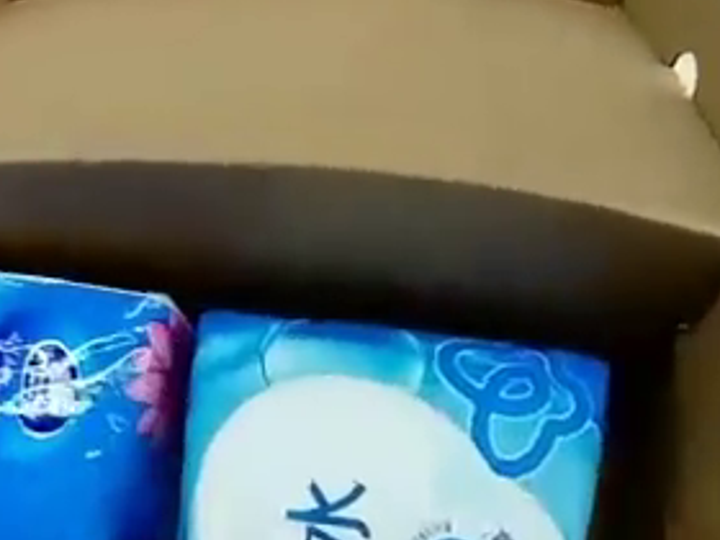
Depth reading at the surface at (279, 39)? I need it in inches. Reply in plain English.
The surface at (279, 39) sits about 5.5 inches away.
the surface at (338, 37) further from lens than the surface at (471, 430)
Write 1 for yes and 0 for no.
1
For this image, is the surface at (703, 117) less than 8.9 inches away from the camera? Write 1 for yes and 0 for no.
1
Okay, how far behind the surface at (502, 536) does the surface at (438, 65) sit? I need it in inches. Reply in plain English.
The gap is 1.4 inches.
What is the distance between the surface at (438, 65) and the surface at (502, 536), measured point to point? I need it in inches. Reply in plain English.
Approximately 4.2 inches.
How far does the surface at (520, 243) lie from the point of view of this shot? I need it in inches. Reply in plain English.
3.9 inches or so.
